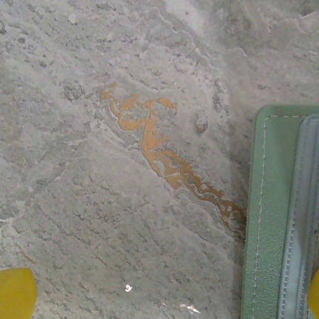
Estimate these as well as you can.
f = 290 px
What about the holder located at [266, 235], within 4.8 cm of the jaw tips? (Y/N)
Y.
